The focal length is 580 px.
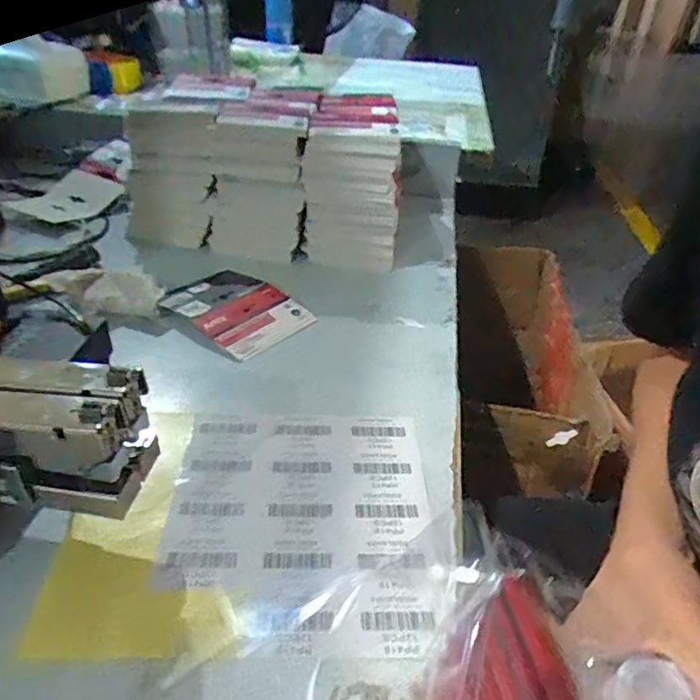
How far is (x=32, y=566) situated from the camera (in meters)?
0.356

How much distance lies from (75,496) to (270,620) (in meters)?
0.132

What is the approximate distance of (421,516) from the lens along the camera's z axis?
0.403 m

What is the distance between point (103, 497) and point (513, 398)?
887mm

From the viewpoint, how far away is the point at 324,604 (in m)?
0.345

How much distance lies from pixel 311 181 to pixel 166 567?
452mm

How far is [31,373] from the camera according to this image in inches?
13.07

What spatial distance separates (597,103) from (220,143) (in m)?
0.636

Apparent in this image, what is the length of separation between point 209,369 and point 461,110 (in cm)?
84.2

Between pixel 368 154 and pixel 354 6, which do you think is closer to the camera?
pixel 368 154

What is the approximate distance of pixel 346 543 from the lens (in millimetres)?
382

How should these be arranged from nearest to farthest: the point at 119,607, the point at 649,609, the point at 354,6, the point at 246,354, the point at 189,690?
the point at 649,609 < the point at 189,690 < the point at 119,607 < the point at 246,354 < the point at 354,6

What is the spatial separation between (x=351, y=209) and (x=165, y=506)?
399 millimetres

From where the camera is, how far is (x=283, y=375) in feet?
1.700

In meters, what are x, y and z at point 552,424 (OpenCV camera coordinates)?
(0.223, 0.082, 0.639)

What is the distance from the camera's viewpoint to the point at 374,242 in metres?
0.677

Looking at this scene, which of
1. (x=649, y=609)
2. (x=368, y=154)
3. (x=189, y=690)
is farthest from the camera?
(x=368, y=154)

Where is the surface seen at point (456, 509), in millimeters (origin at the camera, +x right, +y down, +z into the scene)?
(75, 112, 406)

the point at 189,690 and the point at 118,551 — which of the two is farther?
the point at 118,551

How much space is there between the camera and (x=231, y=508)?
15.79 inches

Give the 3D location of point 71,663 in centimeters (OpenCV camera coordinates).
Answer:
(-14.8, 16.7, 30.8)

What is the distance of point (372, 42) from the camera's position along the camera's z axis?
1.997 meters

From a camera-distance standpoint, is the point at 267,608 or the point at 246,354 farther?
the point at 246,354
